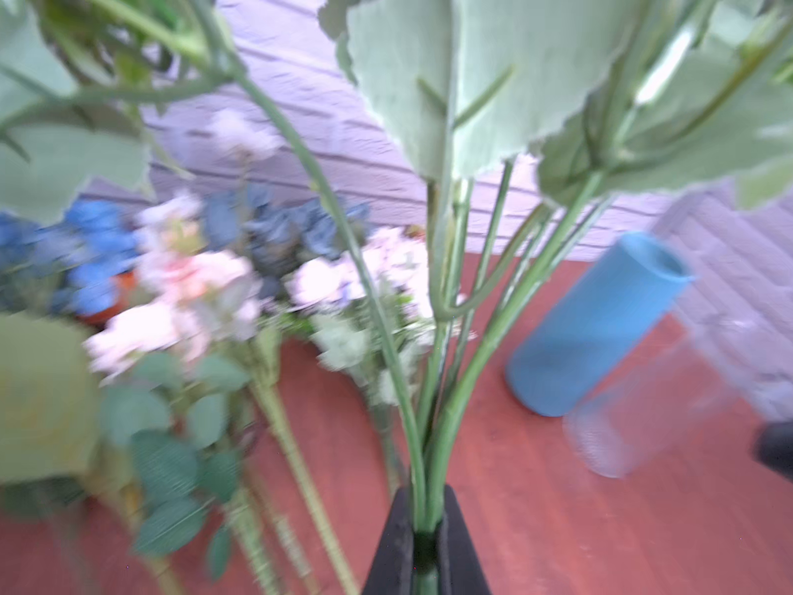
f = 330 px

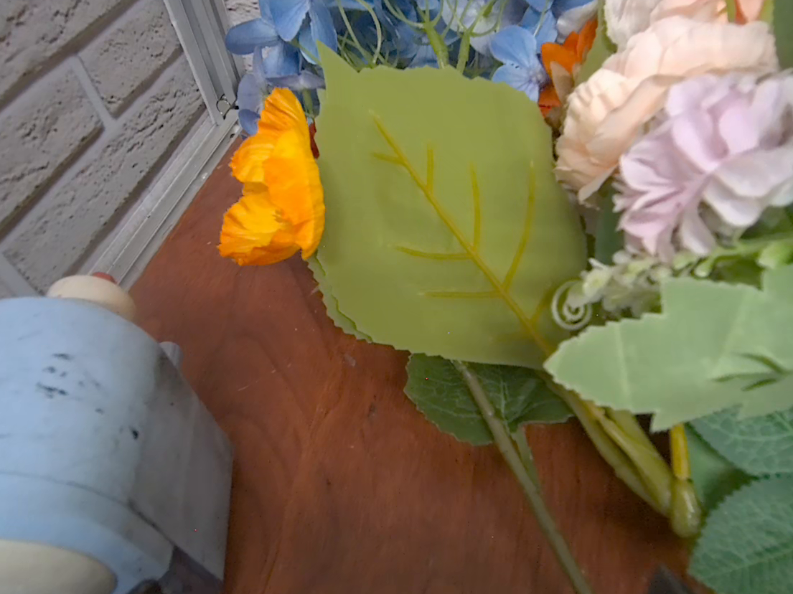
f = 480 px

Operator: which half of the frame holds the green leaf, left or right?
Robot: right
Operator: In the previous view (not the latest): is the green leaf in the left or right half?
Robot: left
